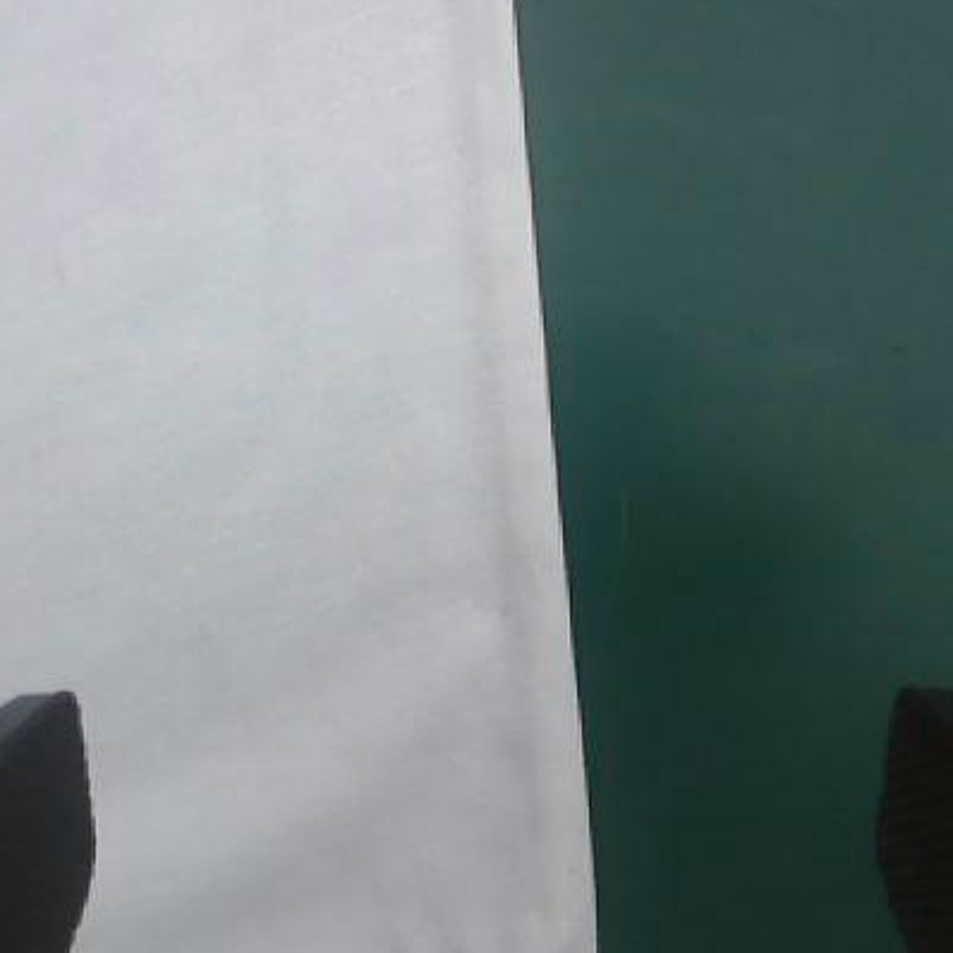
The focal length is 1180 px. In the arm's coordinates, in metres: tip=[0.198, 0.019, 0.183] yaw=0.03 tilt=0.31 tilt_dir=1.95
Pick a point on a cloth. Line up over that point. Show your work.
Cloth: pixel (123, 381)
Spot straight below the gripper: (530, 595)
Error right in the image ≈ -0.081 m
Error up in the image ≈ 0.040 m
Image right, in the arm's axes = (cos(yaw), sin(yaw)) = (cos(0.03), sin(0.03)) = (1.000, 0.030)
Image up, in the arm's axes = (-sin(yaw), cos(yaw)) = (-0.030, 1.000)
Move = error right × image right + error up × image up = -0.081 × (1.000, 0.030) + 0.040 × (-0.030, 1.000) = (-0.082, 0.038) m
Target = tip + move = (0.198, 0.019) + (-0.082, 0.038) = (0.116, 0.057) m
Length of the move = √((-0.082)² + 0.038²) = 0.090 m
Already lined up (within 0.02 m)? 0.090 ≥ 0.02, so no
